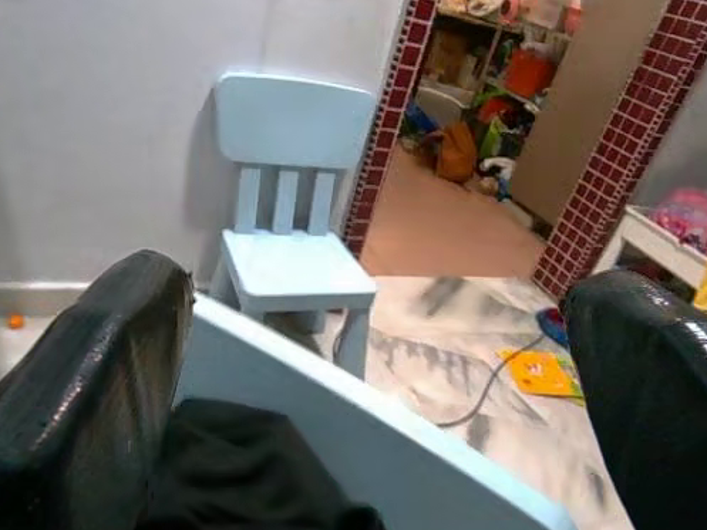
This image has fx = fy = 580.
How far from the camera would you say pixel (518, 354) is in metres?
1.68 m
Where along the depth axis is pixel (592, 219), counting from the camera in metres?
1.91 m
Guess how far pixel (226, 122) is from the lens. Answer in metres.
1.20 m
